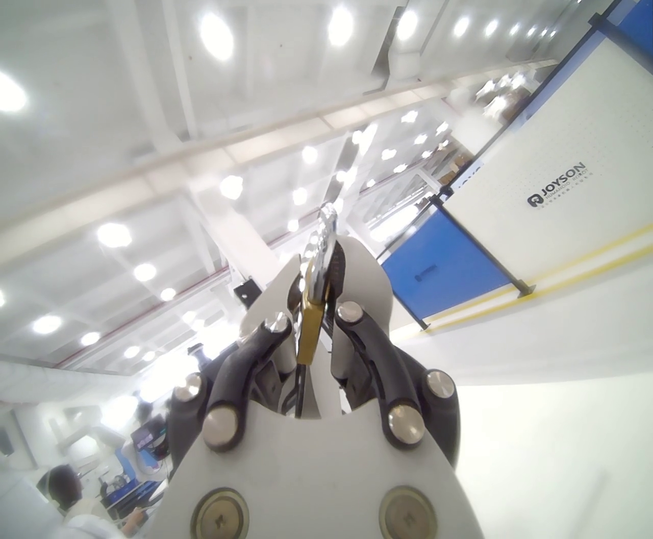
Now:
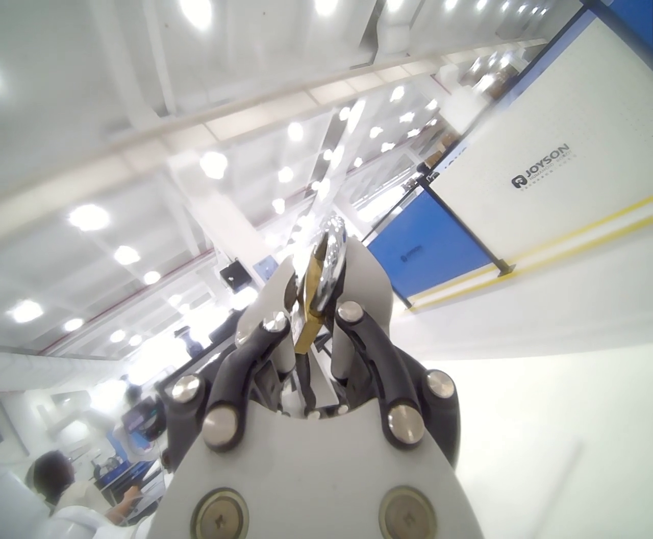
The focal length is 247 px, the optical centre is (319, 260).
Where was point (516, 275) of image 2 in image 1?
[536, 296]
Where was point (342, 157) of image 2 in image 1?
[355, 178]
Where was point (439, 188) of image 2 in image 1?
[453, 207]
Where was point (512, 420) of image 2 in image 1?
[535, 452]
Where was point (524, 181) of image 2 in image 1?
[541, 200]
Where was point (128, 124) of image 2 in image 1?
[152, 148]
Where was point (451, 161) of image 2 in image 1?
[464, 180]
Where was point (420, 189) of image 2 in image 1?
[433, 208]
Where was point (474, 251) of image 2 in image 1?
[491, 271]
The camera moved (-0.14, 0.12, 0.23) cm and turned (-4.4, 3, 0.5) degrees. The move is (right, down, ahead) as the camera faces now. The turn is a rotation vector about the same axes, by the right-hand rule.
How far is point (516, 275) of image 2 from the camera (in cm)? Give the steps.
In image 1: (536, 296)
Lens distortion: too large to triangulate
Depth by eye ≈ 194.7 cm
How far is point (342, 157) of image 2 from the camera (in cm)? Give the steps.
In image 1: (355, 178)
Lens distortion: small
Corrected for the turn = (355, 178) rotated by (4.4, -3, -0.5) degrees = (342, 157)
Parallax in x = 342 − 342 = 0 px, too small to triangulate
Depth by eye ≈ 483.0 cm
